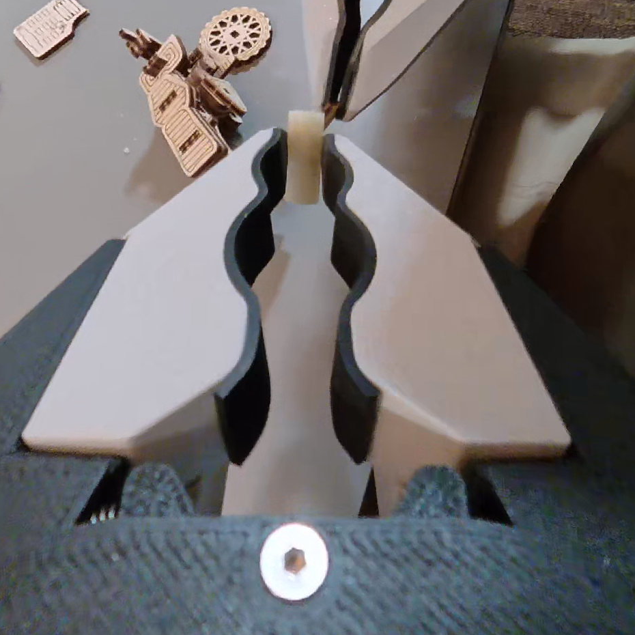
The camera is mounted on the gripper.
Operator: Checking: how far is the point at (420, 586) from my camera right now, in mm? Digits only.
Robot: 56
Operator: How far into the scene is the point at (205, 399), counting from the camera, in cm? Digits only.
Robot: 7.3
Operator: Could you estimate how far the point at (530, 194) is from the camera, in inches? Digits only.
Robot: 10.0
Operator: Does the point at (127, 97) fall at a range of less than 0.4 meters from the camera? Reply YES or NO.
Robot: YES
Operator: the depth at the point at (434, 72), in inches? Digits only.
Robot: 8.1
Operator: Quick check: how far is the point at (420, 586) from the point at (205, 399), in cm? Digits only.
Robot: 3.1
